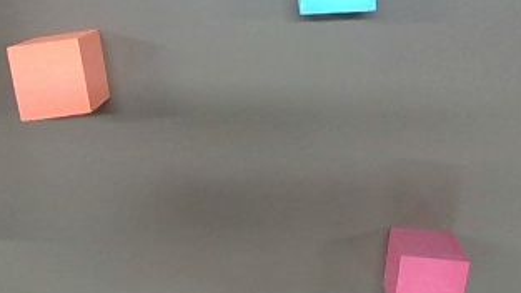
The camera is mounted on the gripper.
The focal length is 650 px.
### Suppose the orange cube located at (55, 74) was accidentally set down in the red cube located at (428, 275)'s spot. To return it, should it go left or right in this view?
1: left
2: right
1

### Is a small rightward camera yaw a good way to centre the orange cube located at (55, 74)?
1: no
2: yes
1

